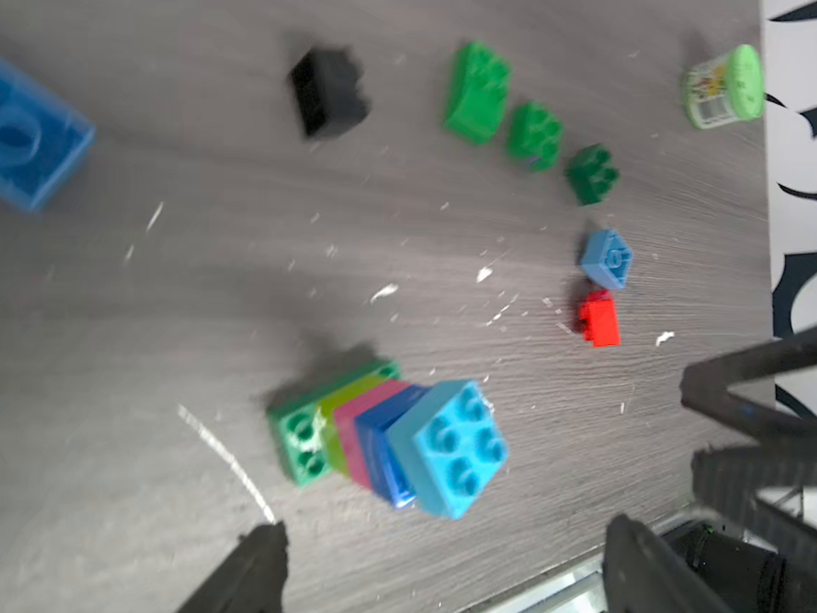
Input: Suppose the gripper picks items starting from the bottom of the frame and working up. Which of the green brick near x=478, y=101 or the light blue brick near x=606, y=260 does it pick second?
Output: the green brick
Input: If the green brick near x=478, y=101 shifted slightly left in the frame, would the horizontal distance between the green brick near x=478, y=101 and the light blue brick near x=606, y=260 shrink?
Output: no
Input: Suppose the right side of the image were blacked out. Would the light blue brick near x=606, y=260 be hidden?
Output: yes
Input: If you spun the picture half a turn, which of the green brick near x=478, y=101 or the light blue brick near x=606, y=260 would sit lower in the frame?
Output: the green brick
